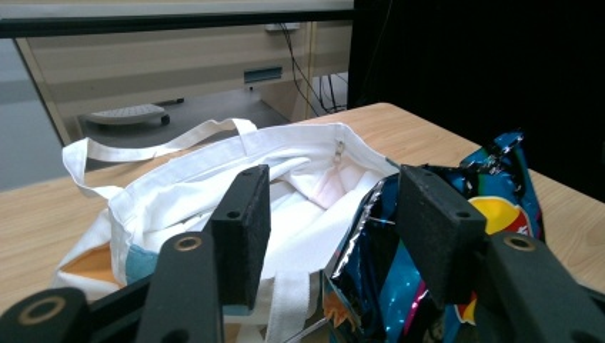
### I wonder if the spot at pixel [306, 296] is further away from the camera than the spot at pixel [76, 192]. (yes/no)
no

### Range to the spot at pixel [46, 92]?
about 1134 millimeters

### Given the spot at pixel [578, 206] and the spot at pixel [263, 319], return the one farther from the camera.
the spot at pixel [578, 206]

